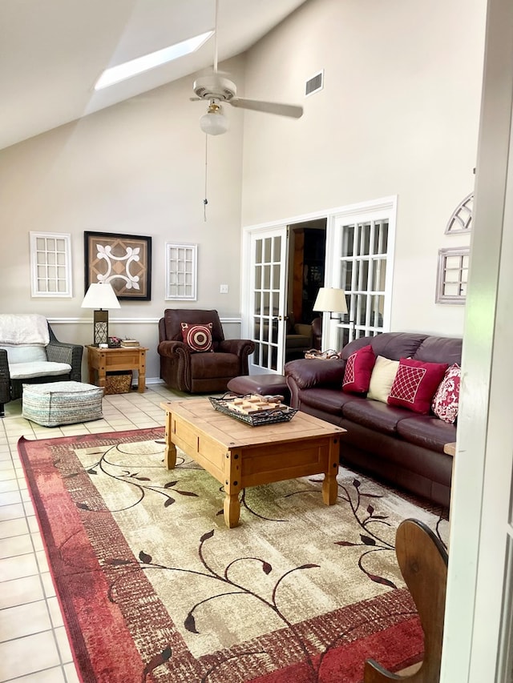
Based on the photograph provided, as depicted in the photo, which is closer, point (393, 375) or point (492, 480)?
point (492, 480)

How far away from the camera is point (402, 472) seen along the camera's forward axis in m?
2.93

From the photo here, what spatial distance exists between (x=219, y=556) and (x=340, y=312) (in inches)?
107

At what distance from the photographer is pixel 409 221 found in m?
4.05

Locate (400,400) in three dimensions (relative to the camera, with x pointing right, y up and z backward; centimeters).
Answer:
(96, -40, -325)

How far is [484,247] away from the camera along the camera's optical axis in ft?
2.11

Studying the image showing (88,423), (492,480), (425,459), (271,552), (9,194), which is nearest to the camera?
(492,480)

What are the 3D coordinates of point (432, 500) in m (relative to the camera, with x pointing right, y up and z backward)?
(1.01, -0.92, -2.80)

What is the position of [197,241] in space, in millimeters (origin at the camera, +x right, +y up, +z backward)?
(-781, 1328, -6457)

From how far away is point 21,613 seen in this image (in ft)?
5.93

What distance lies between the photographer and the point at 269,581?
2.04 meters

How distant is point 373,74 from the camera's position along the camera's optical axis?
4375 mm

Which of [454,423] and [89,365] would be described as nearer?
[454,423]

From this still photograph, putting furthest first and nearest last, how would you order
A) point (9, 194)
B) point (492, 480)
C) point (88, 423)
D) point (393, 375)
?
point (9, 194) > point (88, 423) > point (393, 375) > point (492, 480)

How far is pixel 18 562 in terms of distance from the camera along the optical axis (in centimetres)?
214

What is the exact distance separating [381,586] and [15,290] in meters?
5.00

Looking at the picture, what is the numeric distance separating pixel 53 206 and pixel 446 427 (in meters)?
4.88

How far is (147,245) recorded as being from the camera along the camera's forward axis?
6109 mm

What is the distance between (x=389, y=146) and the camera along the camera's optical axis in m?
4.23

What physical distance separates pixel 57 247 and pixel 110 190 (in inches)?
36.9

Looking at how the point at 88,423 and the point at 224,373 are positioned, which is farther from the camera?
the point at 224,373

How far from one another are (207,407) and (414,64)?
323 cm

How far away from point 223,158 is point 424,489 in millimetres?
5139
